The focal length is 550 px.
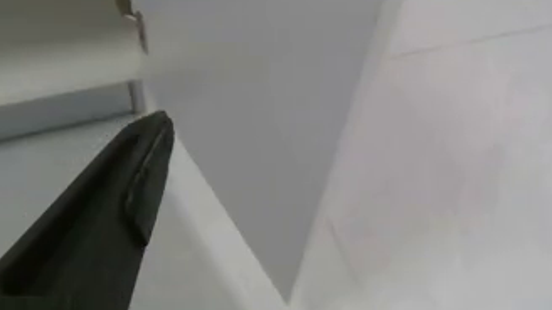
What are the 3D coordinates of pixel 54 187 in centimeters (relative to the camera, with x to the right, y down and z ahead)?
(-29.8, 4.5, 79.1)

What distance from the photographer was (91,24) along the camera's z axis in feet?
2.60

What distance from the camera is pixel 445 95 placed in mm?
956

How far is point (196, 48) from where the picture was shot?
551 millimetres

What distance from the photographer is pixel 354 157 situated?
854mm

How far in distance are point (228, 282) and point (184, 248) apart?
76mm

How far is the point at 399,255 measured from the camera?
772mm

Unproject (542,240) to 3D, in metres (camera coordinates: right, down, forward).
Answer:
(0.410, 0.132, 0.801)

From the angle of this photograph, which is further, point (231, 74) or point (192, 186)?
point (192, 186)

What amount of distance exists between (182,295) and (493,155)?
538mm

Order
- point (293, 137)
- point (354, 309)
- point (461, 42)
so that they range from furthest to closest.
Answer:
1. point (461, 42)
2. point (354, 309)
3. point (293, 137)

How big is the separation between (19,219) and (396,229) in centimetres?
51.0

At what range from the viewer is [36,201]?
778mm

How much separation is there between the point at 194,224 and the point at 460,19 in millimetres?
686

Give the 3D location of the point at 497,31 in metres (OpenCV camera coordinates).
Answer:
(0.453, -0.253, 1.071)

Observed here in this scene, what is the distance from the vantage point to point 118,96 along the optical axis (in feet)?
2.86

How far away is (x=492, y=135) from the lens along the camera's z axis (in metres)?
0.91

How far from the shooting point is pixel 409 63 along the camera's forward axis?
0.99 meters

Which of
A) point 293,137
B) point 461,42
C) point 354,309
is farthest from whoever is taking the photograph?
point 461,42

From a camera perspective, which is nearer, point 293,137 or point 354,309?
point 293,137

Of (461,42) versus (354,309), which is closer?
(354,309)

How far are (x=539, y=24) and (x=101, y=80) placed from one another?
0.87 meters

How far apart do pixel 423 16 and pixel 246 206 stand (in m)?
0.67
